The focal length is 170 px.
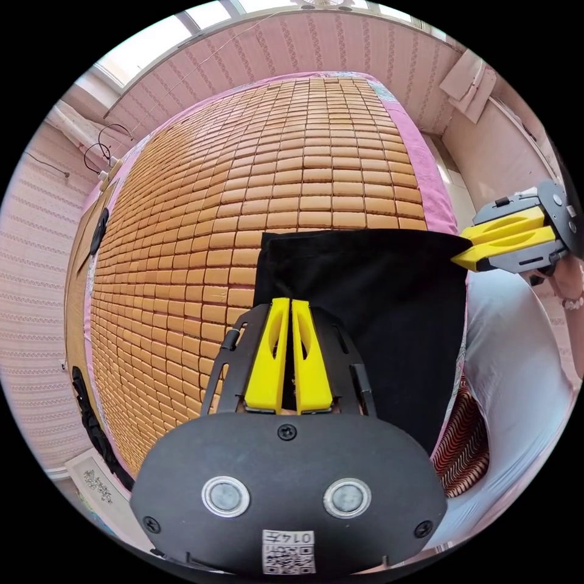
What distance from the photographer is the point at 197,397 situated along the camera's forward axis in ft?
0.701

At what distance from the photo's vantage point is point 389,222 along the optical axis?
190 millimetres

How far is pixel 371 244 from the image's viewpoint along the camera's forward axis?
0.189 m
